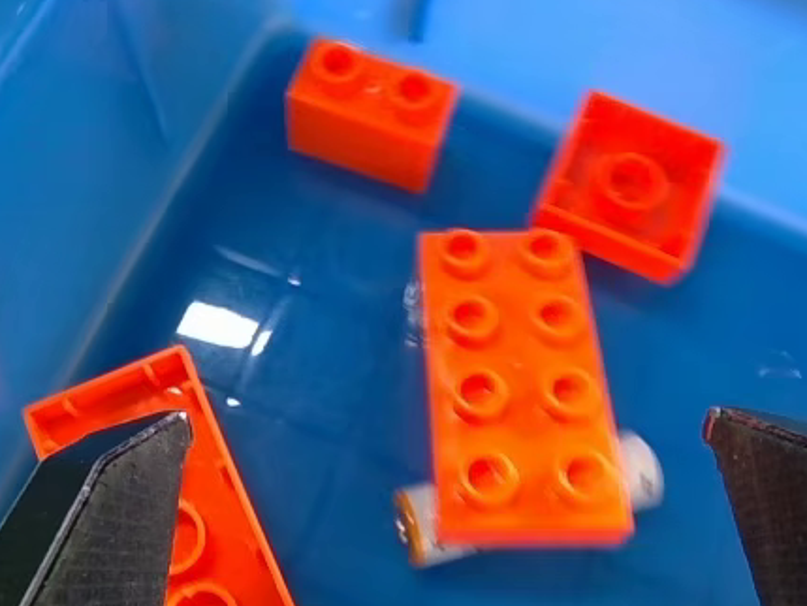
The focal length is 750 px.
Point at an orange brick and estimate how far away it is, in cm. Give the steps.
Position in the image: (525, 448)
Endpoints: (429, 395), (605, 382)
Span in pixels = √((605 - 429)² + (395 - 382)²) = 176 px
Physical span ≈ 3.1 cm
Depth = focal length · physical span / span in pixels = 750 · 3.1 / 176 = 13.2 cm
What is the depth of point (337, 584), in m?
0.140
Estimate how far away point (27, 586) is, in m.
0.062
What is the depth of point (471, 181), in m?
0.170
